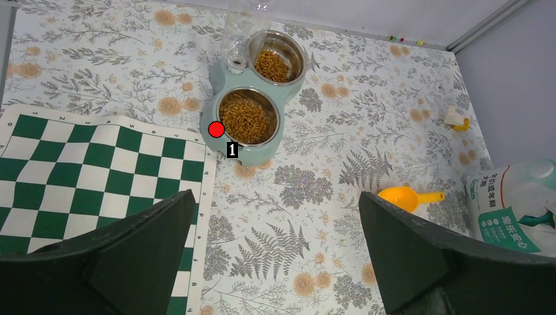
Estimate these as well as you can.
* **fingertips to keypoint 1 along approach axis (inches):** 10.9
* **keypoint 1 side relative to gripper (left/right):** left
